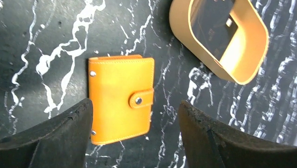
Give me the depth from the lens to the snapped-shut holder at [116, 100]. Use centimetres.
Roughly 23.5 centimetres.
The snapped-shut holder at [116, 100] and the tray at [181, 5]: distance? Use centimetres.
Roughly 13.6 centimetres.
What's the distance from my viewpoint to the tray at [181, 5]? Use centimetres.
Roughly 23.6 centimetres.
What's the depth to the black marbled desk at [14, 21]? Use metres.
Roughly 0.173 metres.
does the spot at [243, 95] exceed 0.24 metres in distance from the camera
Yes.
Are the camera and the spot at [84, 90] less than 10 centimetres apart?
No.
